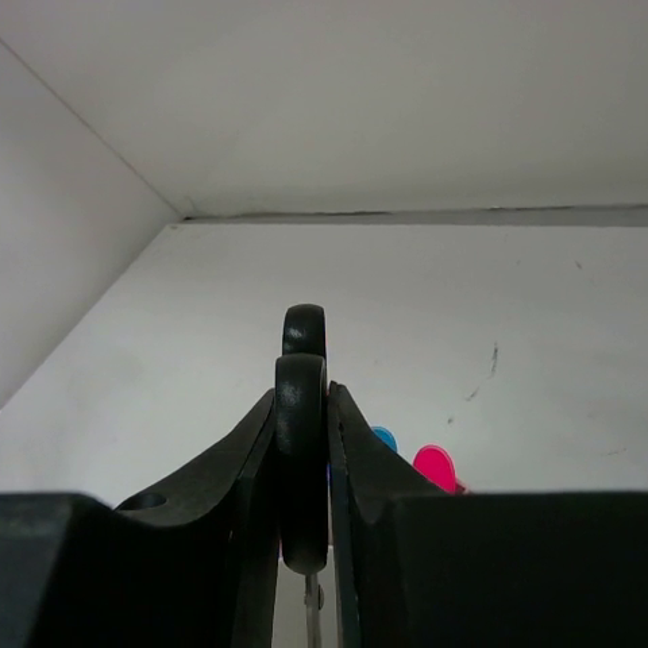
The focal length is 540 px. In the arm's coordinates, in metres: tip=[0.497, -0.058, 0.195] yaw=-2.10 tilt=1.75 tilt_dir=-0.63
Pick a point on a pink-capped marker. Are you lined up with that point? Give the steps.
Pink-capped marker: pixel (435, 466)
Spot straight below the gripper: (521, 622)
Offset right in the image ≈ 0.005 m, ignoring height (the point only appears left of the landing spot because of the viewpoint)
Offset up in the image ≈ 0.025 m
Image right, in the arm's axes = (cos(yaw), sin(yaw)) = (cos(-2.10), sin(-2.10)) = (-0.505, -0.863)
Image up, in the arm's axes = (-sin(yaw), cos(yaw)) = (0.863, -0.505)
Move = offset right × image right + offset up × image up = 0.005 × (-0.505, -0.863) + 0.025 × (0.863, -0.505) = (0.019, -0.017) m
Target = tip + move = (0.497, -0.058) + (0.019, -0.017) = (0.516, -0.075) m
Length of the move = √(0.019² + (-0.017)²) = 0.025 m
Lined up (within 0.02 m)? 0.025 ≥ 0.02, so no
